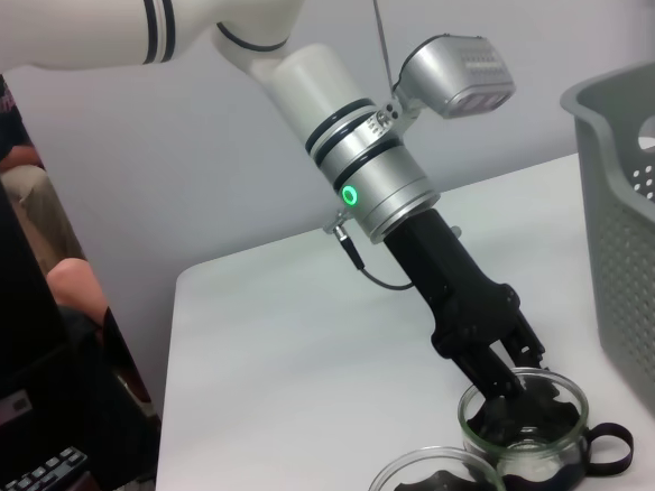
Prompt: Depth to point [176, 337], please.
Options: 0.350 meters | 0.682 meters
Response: 0.682 meters

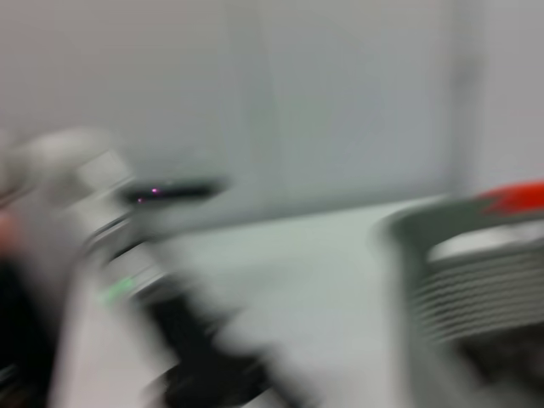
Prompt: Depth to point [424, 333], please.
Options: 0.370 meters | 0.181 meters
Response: 0.370 meters

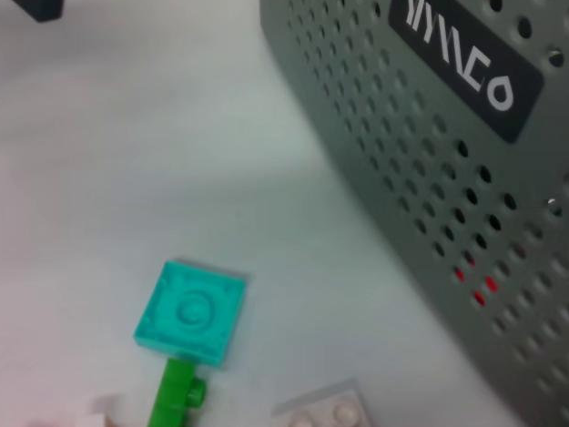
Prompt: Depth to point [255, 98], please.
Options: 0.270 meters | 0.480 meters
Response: 0.270 meters

